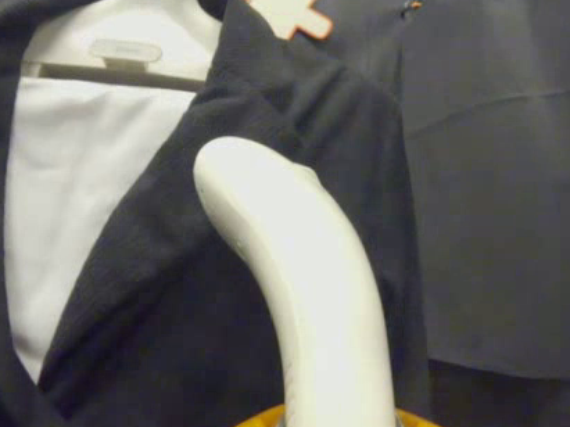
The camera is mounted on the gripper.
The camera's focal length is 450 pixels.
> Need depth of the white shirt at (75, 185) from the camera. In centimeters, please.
23.6 cm.
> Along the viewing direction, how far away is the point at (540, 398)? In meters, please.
0.391 m.
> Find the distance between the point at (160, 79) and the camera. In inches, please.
10.7 in.
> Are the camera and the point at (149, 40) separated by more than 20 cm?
Yes.
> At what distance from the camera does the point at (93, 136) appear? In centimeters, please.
24.3 cm.
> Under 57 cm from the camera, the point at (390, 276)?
Yes.
